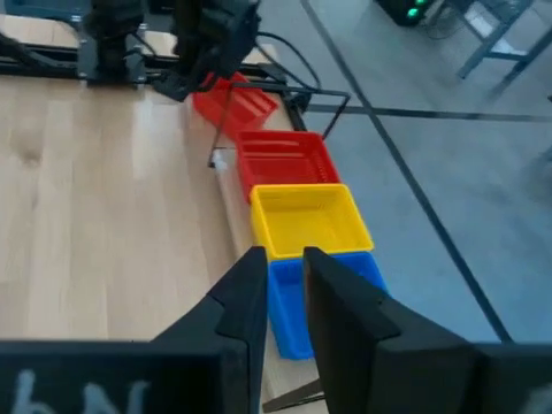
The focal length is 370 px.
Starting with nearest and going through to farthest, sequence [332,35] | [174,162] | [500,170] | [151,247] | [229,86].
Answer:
[151,247] < [174,162] < [229,86] < [500,170] < [332,35]

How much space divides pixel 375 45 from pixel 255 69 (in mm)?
2645

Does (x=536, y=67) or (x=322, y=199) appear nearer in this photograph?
(x=322, y=199)

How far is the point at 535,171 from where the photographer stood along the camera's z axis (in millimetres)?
2730

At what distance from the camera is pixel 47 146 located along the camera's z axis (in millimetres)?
585

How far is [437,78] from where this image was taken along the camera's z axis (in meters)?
3.110

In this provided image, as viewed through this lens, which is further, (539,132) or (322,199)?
(539,132)

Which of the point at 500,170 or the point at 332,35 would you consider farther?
the point at 332,35

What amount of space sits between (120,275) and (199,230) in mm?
140

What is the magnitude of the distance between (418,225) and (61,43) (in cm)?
183.0

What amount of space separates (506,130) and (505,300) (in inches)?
62.15

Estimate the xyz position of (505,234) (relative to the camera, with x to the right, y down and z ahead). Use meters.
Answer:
(1.305, 0.154, 2.240)

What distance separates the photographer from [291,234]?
0.570 meters

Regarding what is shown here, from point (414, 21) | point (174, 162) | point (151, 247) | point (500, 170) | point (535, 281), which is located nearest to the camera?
point (151, 247)

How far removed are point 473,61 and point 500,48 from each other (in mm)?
277

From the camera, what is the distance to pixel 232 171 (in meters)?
0.626

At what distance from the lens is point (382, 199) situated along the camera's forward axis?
2.071 metres

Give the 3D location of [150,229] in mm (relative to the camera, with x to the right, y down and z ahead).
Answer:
(-196, 35, 562)

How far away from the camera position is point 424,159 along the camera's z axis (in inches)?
95.08

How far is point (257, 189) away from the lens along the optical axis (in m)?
0.518

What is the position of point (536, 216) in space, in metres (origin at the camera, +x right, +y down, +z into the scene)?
(1.599, 0.060, 2.431)

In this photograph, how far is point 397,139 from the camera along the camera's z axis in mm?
2446

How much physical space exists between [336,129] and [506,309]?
1.295 meters
